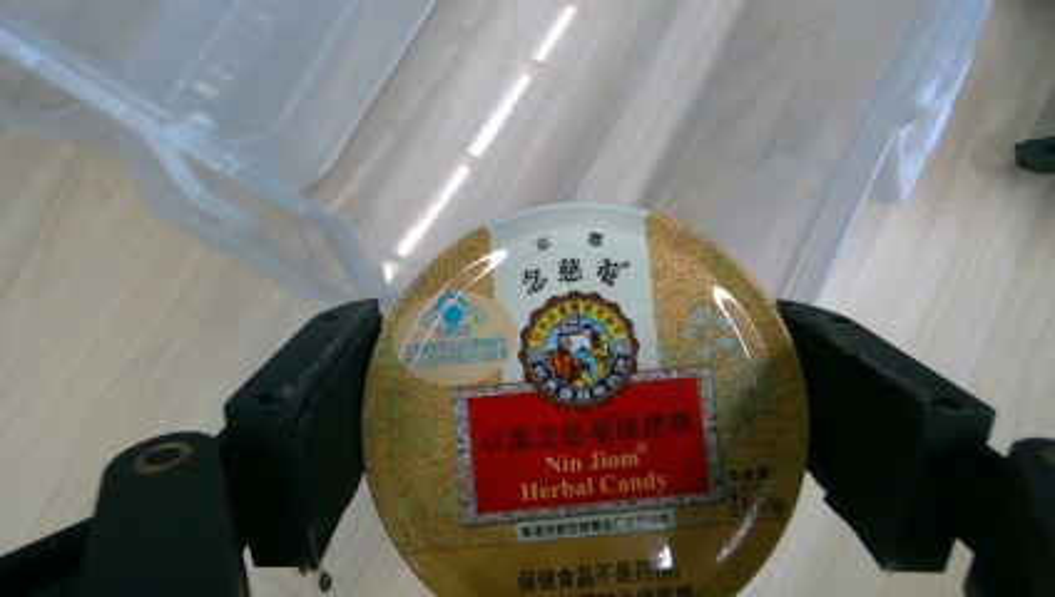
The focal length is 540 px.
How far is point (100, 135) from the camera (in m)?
0.248
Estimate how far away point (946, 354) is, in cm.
24.0
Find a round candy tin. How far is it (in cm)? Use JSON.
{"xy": [583, 411], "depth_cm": 7.8}
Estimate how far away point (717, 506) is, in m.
0.078
